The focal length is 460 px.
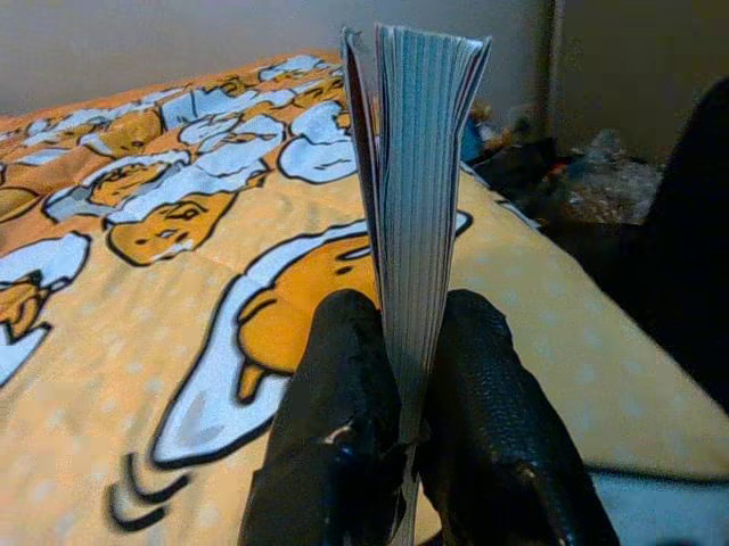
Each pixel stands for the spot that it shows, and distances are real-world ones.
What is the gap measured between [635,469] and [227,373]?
0.233 meters

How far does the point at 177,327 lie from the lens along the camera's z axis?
1.095 ft

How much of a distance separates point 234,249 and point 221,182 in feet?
0.549

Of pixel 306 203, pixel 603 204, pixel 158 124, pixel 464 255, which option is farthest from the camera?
pixel 603 204

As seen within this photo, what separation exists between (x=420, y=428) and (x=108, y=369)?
11.85 inches

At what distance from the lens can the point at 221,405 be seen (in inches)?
10.77

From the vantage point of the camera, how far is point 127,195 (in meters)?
0.582

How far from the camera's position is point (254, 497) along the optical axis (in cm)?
6.1

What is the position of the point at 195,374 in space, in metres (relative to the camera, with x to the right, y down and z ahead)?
(-0.107, 0.067, 0.294)

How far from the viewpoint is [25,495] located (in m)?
0.251

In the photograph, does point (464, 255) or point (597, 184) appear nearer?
point (464, 255)

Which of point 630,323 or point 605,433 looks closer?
point 605,433

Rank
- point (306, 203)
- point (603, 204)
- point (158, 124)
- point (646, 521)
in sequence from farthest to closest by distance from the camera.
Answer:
point (603, 204)
point (158, 124)
point (306, 203)
point (646, 521)

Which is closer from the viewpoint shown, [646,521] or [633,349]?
[646,521]

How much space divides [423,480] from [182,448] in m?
0.223

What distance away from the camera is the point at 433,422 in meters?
0.072

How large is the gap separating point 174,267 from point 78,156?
18.47 inches

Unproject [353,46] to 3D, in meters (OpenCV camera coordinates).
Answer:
(-0.002, -0.037, 0.077)

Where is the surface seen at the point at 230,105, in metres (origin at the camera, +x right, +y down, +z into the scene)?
(-0.260, -0.318, 0.897)

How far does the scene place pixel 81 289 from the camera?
40.3 centimetres

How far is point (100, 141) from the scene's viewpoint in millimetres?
757

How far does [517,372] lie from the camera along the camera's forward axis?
68mm

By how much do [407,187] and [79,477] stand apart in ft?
0.902
